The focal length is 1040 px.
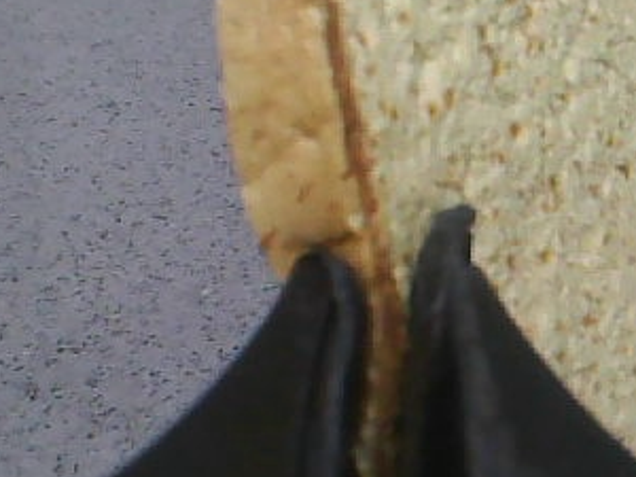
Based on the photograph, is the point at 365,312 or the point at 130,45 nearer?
the point at 365,312

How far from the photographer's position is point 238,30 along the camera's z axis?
5.04 inches

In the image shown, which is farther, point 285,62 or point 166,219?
point 166,219

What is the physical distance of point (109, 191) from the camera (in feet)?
1.52

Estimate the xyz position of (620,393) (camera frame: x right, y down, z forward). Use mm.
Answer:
(47, 24, 162)

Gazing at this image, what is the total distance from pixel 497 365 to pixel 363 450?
2.5 cm

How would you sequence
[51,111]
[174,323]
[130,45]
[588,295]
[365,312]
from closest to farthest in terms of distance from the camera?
[365,312]
[588,295]
[174,323]
[51,111]
[130,45]

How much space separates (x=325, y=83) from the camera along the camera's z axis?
12.1 cm

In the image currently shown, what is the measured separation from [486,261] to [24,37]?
19.07 inches

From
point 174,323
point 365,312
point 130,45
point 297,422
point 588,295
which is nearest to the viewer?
point 297,422

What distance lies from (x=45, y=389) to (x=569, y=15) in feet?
0.88

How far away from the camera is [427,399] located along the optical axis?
0.11 m

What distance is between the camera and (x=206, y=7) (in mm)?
598

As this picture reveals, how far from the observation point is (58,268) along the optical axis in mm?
426

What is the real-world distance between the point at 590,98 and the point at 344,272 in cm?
6.5

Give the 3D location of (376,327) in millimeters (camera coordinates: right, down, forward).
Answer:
(7, 10, 120)

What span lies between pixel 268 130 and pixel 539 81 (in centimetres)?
4.8

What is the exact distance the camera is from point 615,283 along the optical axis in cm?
16.4

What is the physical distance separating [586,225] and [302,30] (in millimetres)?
62

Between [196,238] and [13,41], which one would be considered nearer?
[196,238]

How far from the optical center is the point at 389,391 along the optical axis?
119 mm

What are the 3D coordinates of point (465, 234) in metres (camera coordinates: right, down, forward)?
(0.018, 0.000, 0.128)

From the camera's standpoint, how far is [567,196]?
6.14 inches
